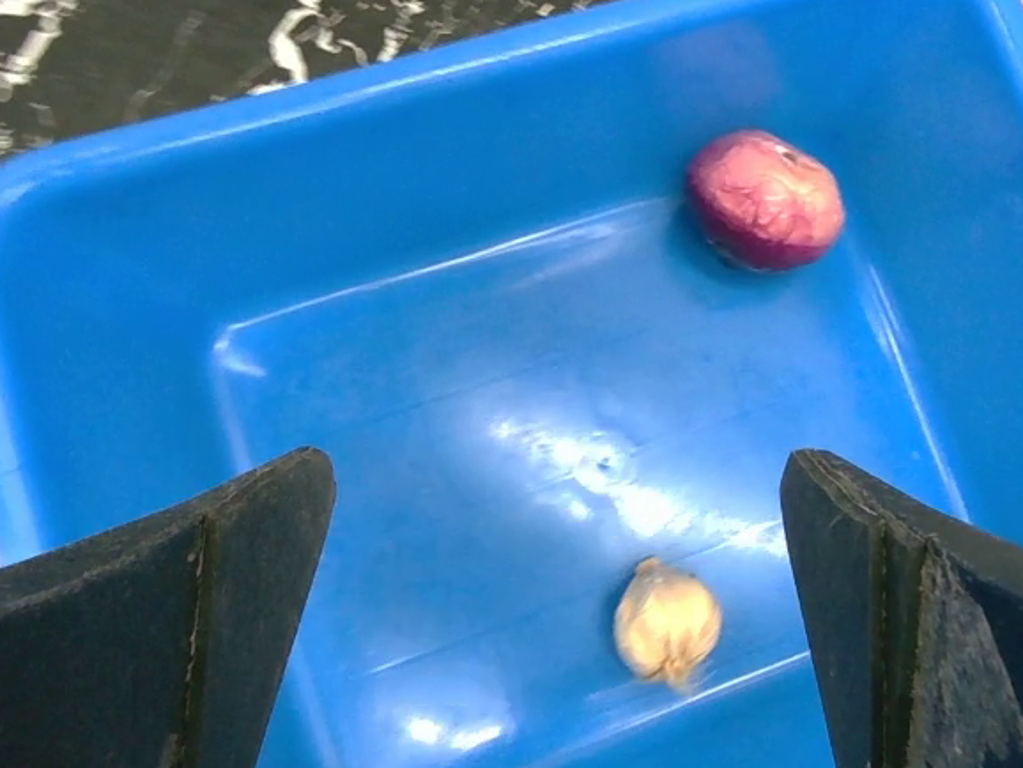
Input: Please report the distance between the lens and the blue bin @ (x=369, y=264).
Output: The blue bin @ (x=369, y=264) sits about 35.8 centimeters away.
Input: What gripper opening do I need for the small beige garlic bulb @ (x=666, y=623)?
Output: About 4.3 centimeters.
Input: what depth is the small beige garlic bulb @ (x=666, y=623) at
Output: About 31.9 centimeters.
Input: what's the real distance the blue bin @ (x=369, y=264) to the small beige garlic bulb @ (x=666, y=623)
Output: 20.9 centimeters
